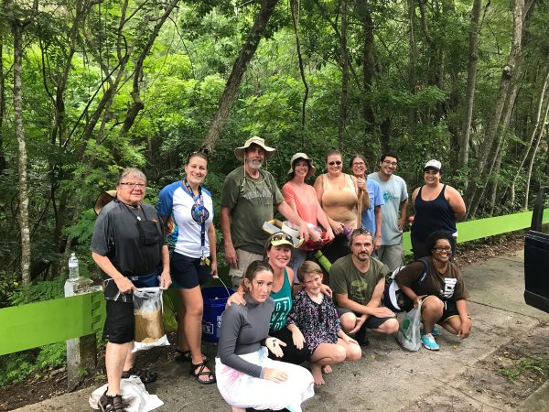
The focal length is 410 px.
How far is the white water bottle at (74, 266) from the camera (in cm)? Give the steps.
Opposite edges: (72, 252), (74, 280)
Real size ~ 23.1 cm
Size in pixels = sqrt((74 - 72)**2 + (280 - 252)**2) = 28 px
Depth = focal length * real size / size in pixels = 410 * 23.1 / 28 = 338.2 cm
